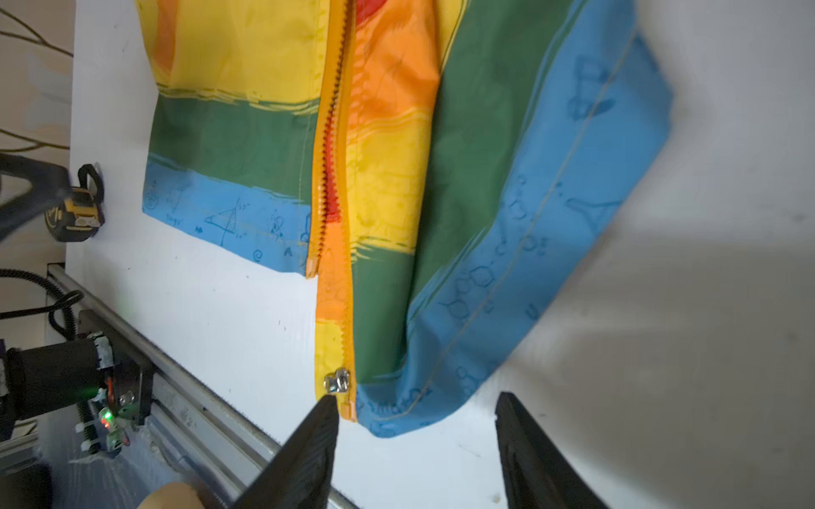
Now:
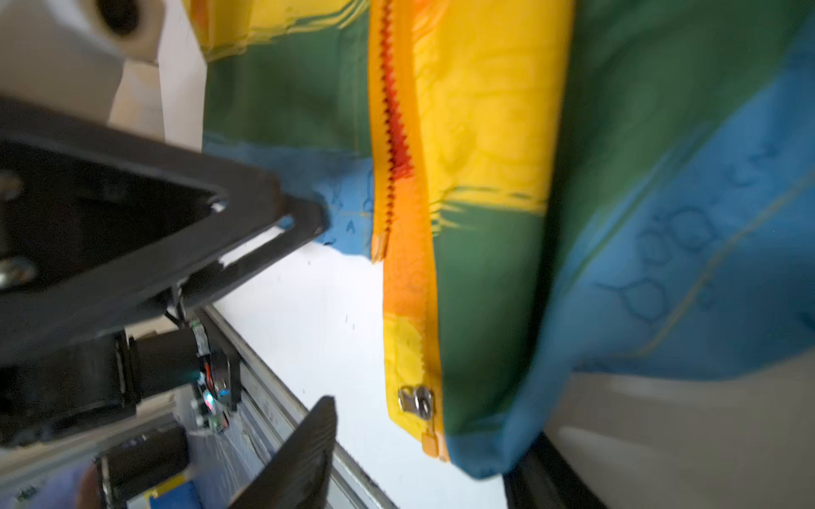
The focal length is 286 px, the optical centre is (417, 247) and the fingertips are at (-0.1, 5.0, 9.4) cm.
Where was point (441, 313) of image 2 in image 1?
[354, 315]
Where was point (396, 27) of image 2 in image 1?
[336, 133]
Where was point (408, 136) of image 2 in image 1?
[339, 198]
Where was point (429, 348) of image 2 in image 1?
[347, 340]
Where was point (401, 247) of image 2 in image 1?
[331, 270]
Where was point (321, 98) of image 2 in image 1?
[272, 156]
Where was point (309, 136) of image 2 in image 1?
[258, 180]
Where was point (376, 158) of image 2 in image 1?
[313, 206]
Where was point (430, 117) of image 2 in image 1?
[353, 190]
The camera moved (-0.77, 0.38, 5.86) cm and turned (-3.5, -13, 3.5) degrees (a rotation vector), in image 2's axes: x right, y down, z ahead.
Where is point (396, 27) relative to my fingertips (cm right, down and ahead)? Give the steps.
Match in image 1: (336, 133)
Lens distortion: small
Without the rotation = (336, 133) rotated by (3.5, 13, -3.5) degrees = (395, 120)
Shift in y = 120 - 27 = 93 px
Pixels from centre = 120 - 247 = -127 px
Depth = (focal length × move down - pixels from centre × move ahead) / shift = (286 × 0.38 - (-127) × 5.86) / 93 = (108.68 - (-744.22)) / 93 = 852.9 / 93 = 9.2 cm
Right of the camera ≈ -0.7 cm
Down from the camera ≈ -6.6 cm
From the fingertips = (right, down, depth) - fingertips = (-0.7, -6.6, 9.2) - (-0.1, 5.0, 9.4) = (-0.6, -11.6, -0.2) cm
Between the fingers? no
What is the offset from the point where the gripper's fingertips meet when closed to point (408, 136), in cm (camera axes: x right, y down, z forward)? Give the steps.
Match in image 1: (339, 198)
Lens distortion: small
Without the rotation = (339, 198) rotated by (3.5, 13, -3.5) degrees = (402, 185)
Shift in y = 185 - 136 = 49 px
Pixels from centre = 185 - 247 = -62 px
Depth = (focal length × move down - pixels from centre × move ahead) / shift = (286 × 0.38 - (-62) × 5.86) / 49 = (108.68 - (-363.32)) / 49 = 472 / 49 = 9.6 cm
Right of the camera ≈ -0.3 cm
Down from the camera ≈ -3.5 cm
From the fingertips = (right, down, depth) - fingertips = (-0.3, -3.5, 9.6) - (-0.1, 5.0, 9.4) = (-0.2, -8.5, 0.2) cm
Between the fingers? no
